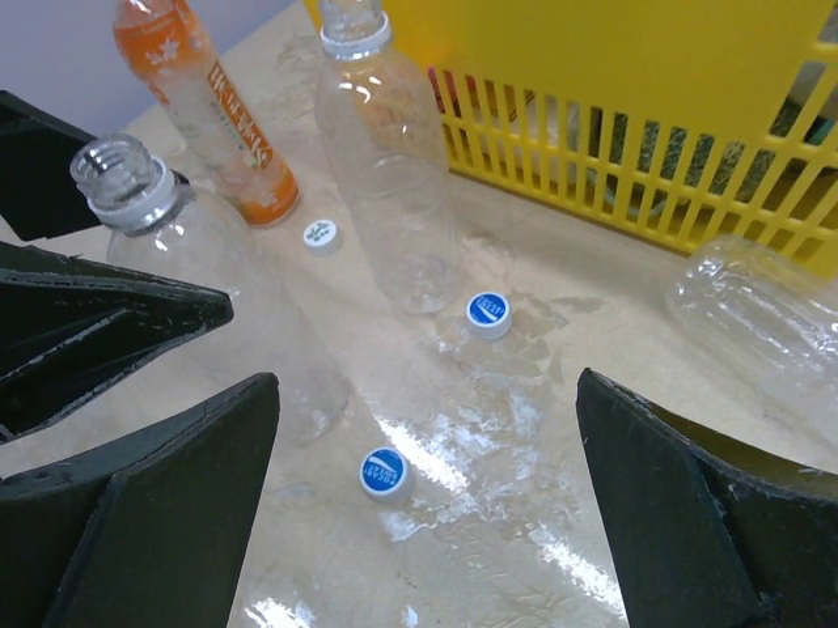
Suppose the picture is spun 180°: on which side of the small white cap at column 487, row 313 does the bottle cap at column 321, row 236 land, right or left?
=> Right.
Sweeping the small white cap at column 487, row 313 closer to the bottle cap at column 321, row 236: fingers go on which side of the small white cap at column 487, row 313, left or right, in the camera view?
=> Right.
